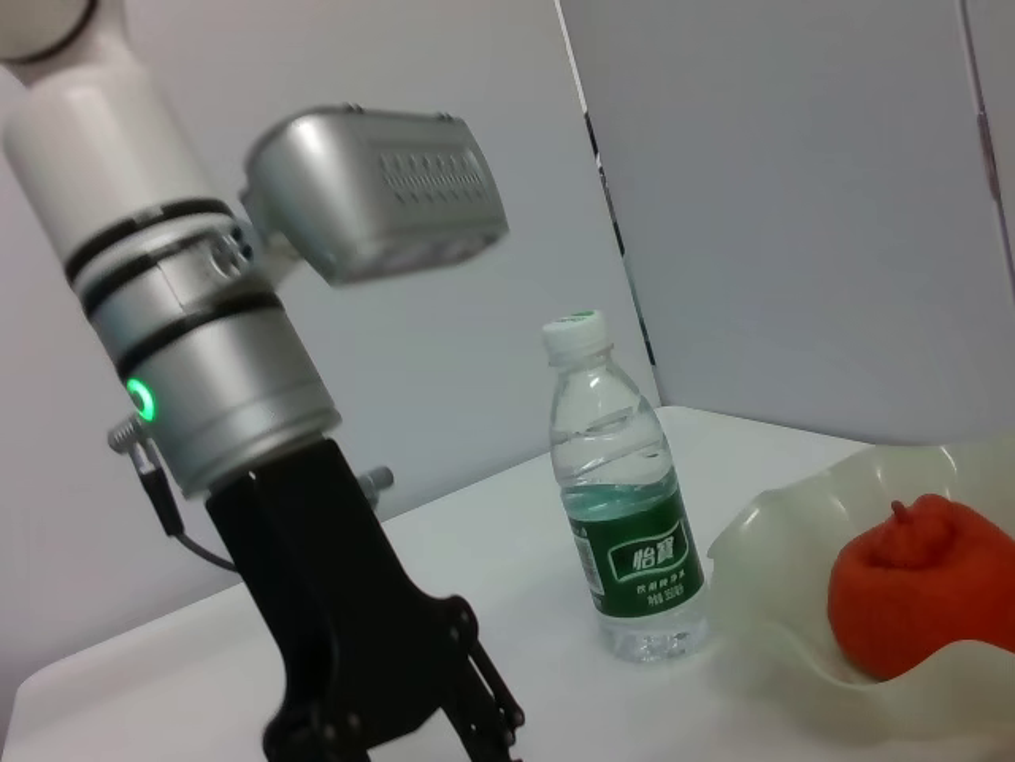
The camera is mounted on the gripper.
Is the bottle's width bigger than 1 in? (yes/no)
Yes
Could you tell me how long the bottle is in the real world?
It comes to about 7.1 in.
